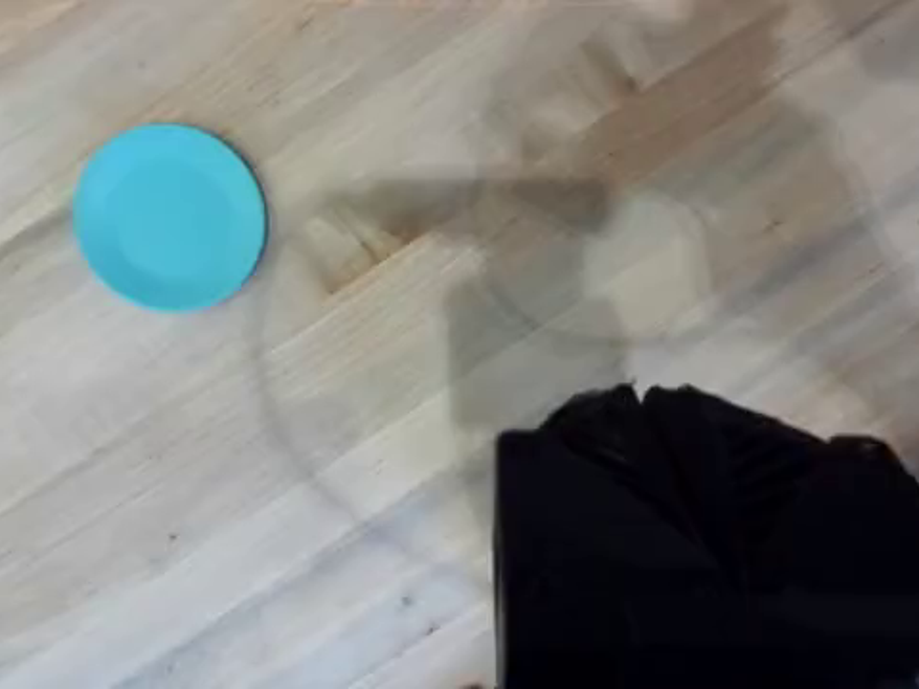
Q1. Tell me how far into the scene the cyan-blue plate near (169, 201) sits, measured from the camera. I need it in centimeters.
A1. 43.3 centimeters

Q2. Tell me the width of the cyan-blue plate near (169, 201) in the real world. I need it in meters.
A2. 0.116 meters

